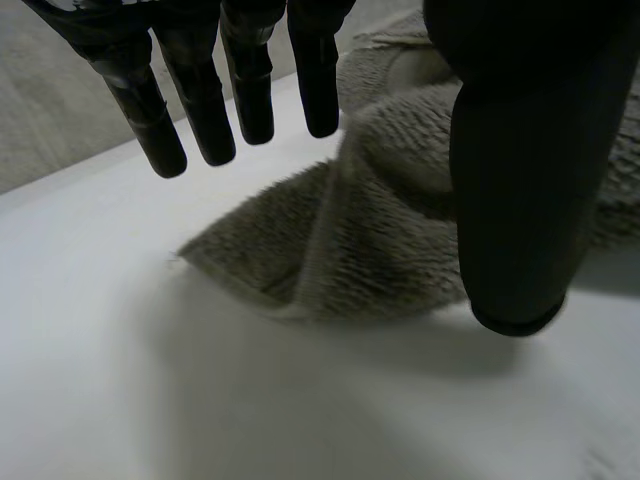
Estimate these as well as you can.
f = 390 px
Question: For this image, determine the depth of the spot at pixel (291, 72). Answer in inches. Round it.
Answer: 31

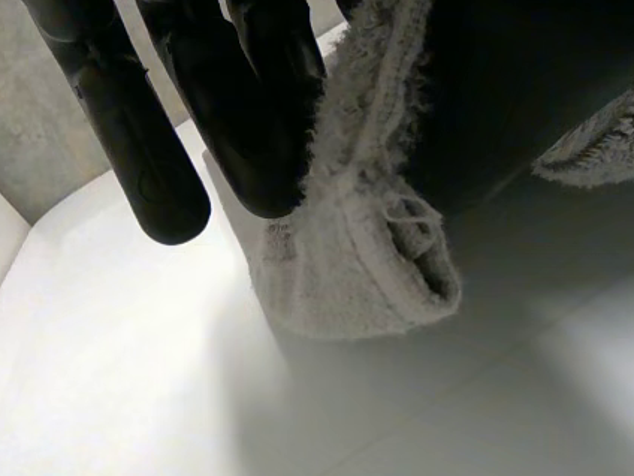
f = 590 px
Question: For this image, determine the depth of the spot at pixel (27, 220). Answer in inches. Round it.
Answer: 26

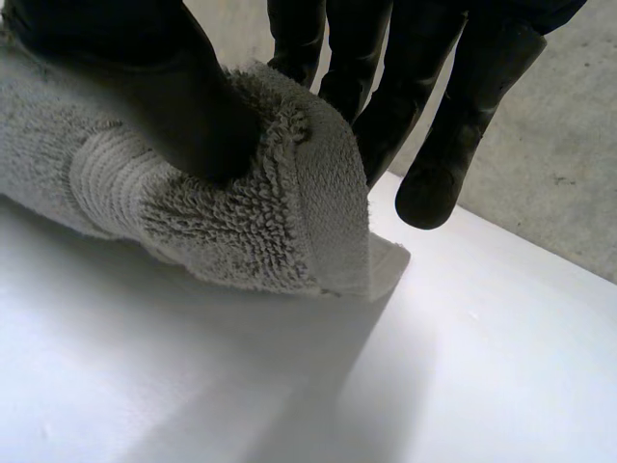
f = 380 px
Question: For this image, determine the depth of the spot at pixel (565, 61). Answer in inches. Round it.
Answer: 21

